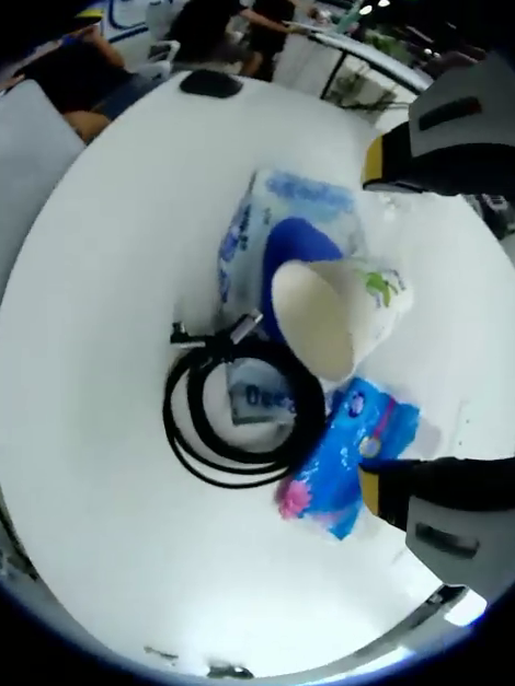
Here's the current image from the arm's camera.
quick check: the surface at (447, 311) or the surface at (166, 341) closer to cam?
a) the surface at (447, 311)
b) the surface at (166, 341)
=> b)
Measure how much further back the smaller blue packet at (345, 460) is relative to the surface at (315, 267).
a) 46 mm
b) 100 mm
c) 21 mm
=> a)
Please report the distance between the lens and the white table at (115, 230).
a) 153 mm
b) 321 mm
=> a)
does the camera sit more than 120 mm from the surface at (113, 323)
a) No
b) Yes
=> b)
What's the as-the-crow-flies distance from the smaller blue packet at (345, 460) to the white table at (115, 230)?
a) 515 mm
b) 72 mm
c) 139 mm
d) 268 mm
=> d)
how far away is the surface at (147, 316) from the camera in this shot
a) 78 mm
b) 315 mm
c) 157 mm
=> c)
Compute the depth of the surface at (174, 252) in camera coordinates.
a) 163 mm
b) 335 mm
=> a)
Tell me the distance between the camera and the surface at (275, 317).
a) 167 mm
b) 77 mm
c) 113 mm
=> a)
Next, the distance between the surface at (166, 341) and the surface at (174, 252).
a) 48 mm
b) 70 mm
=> b)
